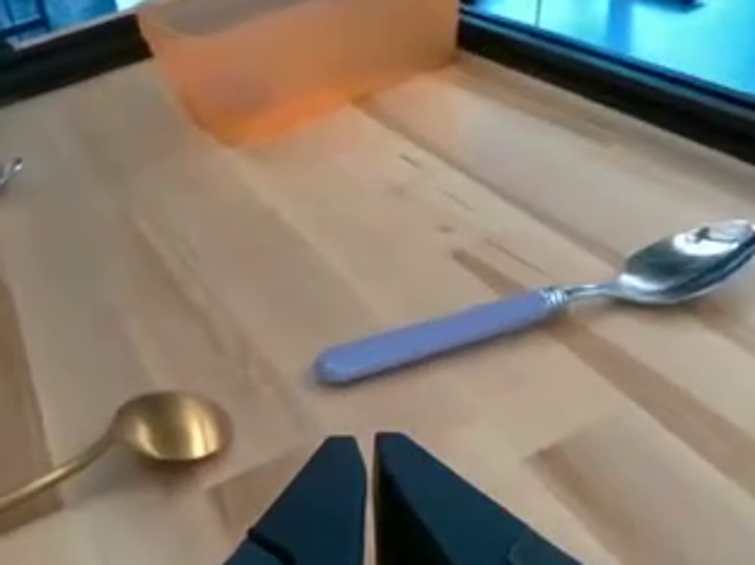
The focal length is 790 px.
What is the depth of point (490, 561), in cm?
6.9
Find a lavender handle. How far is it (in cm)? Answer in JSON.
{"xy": [375, 356], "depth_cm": 28.5}
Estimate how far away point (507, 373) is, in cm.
27.3
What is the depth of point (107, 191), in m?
0.454
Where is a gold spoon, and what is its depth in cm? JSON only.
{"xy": [170, 426], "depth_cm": 26.9}
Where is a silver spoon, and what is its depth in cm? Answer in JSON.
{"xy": [686, 264], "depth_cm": 27.9}
